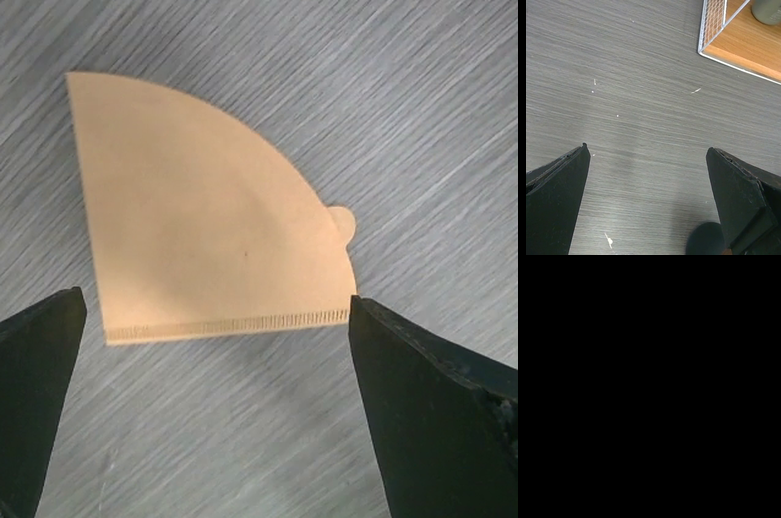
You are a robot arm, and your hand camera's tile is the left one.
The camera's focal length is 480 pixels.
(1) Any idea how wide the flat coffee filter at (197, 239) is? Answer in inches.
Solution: Around 3.7 inches
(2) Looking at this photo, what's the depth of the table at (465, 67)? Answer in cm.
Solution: Around 18.4 centimetres
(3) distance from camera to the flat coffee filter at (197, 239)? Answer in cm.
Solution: Around 20.4 centimetres
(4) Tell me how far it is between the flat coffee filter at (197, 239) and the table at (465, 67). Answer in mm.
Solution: Around 126 millimetres
